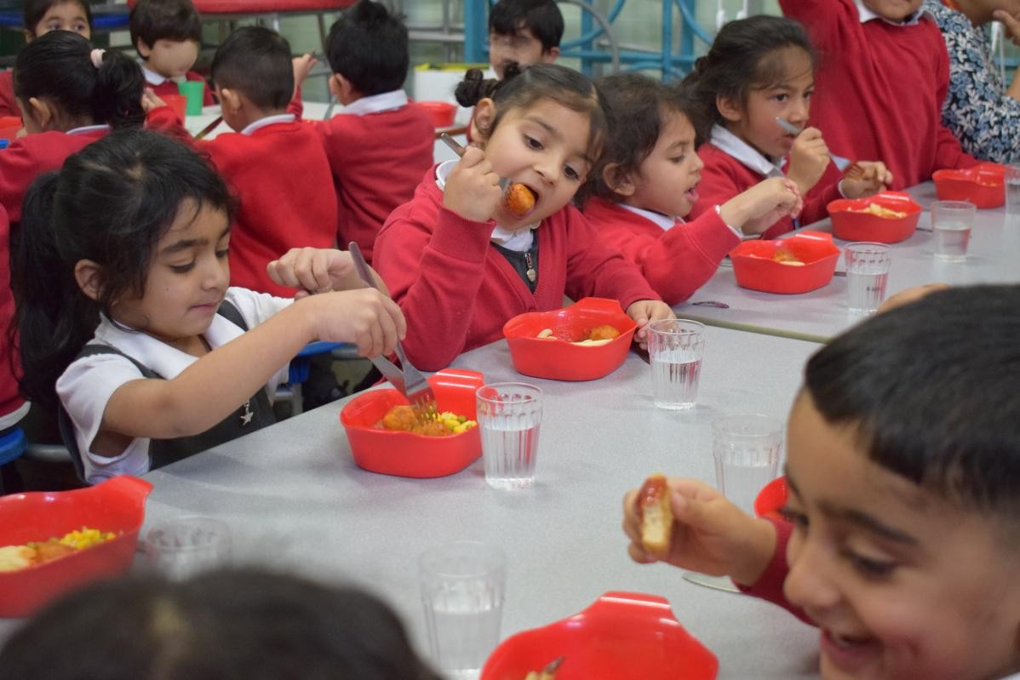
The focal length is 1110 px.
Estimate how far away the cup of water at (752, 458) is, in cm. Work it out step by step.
Edge pixels: (750, 413), (750, 514)
Physical span ≈ 11.3 cm
Apparent span = 514 − 413 = 101 px
Distance = focal length × physical span ÷ apparent span = 1110 × 11.3 ÷ 101 = 124.2 cm
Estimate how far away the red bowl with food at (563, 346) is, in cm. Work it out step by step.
Edge pixels: (510, 358), (636, 326)
Physical span ≈ 20.6 cm
Apparent span = √((636 − 510)² + (358 − 326)²) = 130 px
Distance = focal length × physical span ÷ apparent span = 1110 × 20.6 ÷ 130 = 175.9 cm
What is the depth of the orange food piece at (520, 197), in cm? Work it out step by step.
Edge pixels: (520, 183), (520, 216)
Physical span ≈ 5.8 cm
Apparent span = 216 − 183 = 33 px
Distance = focal length × physical span ÷ apparent span = 1110 × 5.8 ÷ 33 = 195.1 cm
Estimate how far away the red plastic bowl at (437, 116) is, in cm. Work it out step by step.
Edge pixels: (420, 107), (457, 107)
Physical span ≈ 14.7 cm
Apparent span = 457 − 420 = 37 px
Distance = focal length × physical span ÷ apparent span = 1110 × 14.7 ÷ 37 = 441.0 cm
